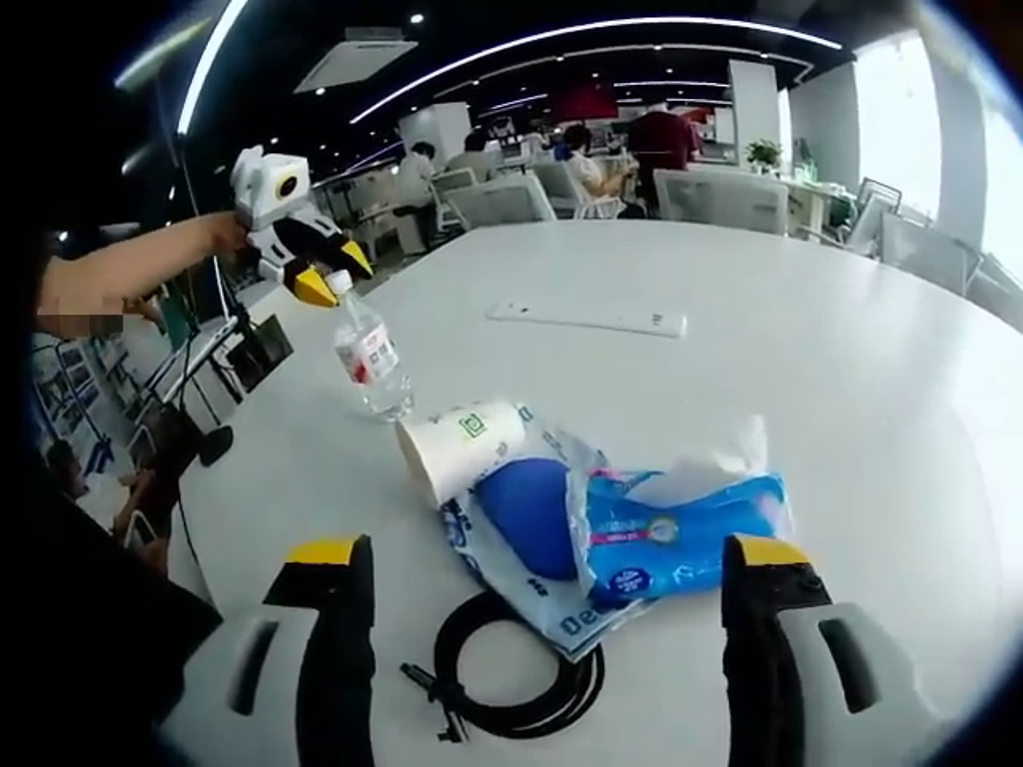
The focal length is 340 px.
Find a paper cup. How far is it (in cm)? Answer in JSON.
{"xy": [453, 448], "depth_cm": 22.1}
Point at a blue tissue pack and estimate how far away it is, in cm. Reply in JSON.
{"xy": [644, 552], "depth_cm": 16.5}
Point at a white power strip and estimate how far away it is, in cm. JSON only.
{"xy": [549, 312], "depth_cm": 50.1}
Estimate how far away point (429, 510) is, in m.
0.272
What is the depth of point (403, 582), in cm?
22.0
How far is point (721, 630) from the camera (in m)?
0.156
